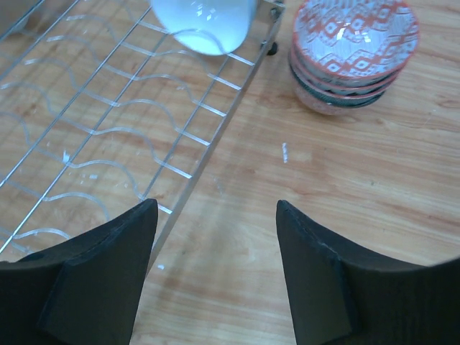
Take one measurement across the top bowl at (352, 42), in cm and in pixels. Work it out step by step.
Real size ≈ 11.3 cm
Opposite edges: (294, 43), (417, 43)
Apparent size = 417 - 294 = 123 px
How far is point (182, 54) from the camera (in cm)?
38.1
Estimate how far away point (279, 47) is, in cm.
39.6
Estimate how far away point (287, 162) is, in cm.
32.9
